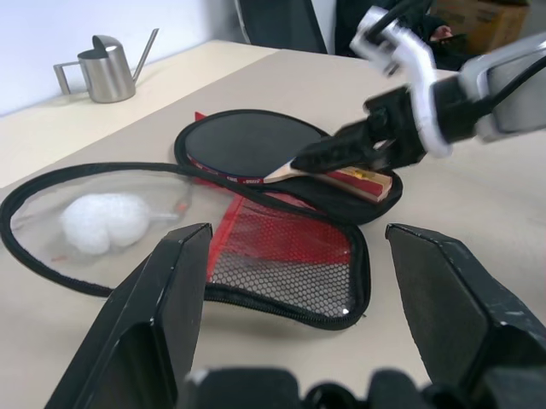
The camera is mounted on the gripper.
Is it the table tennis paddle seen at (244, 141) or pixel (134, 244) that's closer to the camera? pixel (134, 244)
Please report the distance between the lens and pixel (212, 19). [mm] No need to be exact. 961 mm
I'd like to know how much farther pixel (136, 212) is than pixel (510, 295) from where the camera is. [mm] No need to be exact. 229 mm
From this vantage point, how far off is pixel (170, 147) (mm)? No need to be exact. 449 mm
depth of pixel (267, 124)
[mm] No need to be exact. 460 mm
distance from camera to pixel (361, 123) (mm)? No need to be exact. 272 mm
